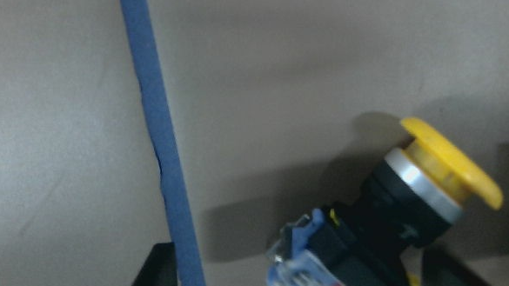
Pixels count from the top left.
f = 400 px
Question: Identify whether the yellow button @ column 436, row 173 is left or right of the gripper in the image.
Answer: Right

